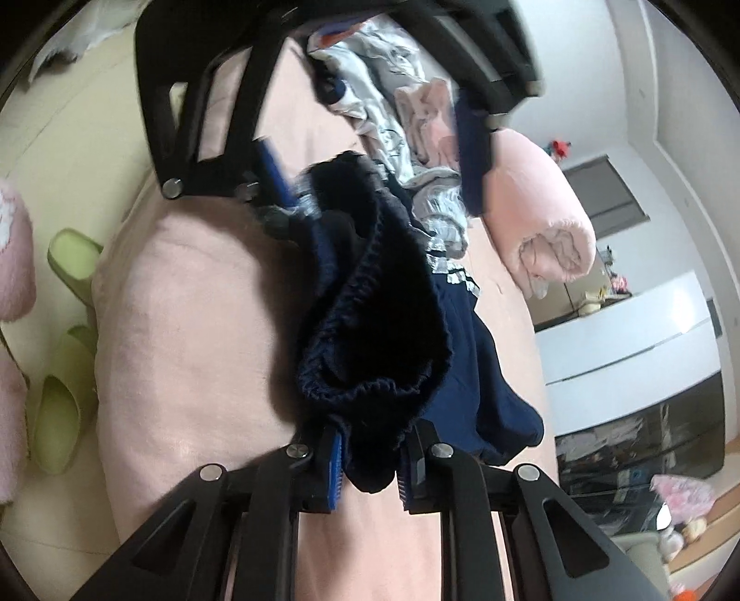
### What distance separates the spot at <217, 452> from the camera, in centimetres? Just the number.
7.7

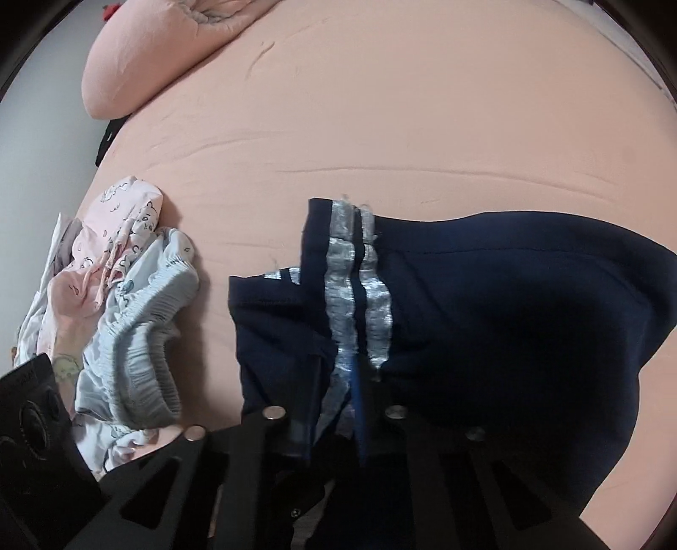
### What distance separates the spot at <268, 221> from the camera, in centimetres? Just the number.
15.9

